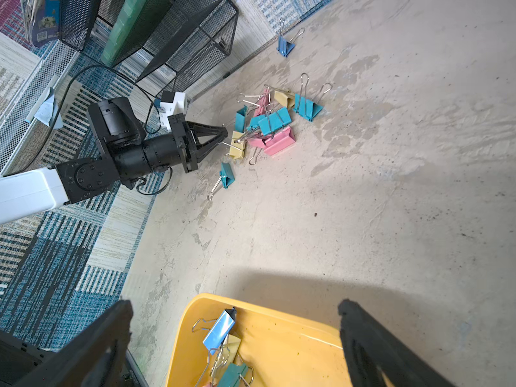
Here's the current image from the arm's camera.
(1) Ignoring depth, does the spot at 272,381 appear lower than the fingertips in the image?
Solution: Yes.
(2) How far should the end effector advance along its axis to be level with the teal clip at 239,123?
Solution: Roughly 39.9 cm ahead of the tips.
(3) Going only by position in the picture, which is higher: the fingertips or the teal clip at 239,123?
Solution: The teal clip at 239,123 is higher in the picture.
